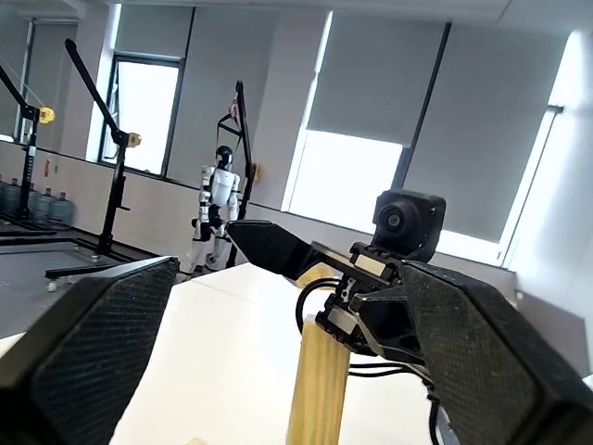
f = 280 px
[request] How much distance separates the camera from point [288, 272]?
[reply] Relative to the camera, point [288, 272] sits at a depth of 19.4 cm.
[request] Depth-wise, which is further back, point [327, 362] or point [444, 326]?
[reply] Of point [327, 362] and point [444, 326], the one farther from the camera is point [327, 362].
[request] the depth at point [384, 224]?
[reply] The range from the camera to point [384, 224] is 19.2 cm.
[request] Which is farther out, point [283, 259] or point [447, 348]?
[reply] Of point [283, 259] and point [447, 348], the more distant from the viewpoint is point [283, 259].
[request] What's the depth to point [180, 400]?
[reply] From the viewpoint of this photo, point [180, 400] is 37.8 cm away.
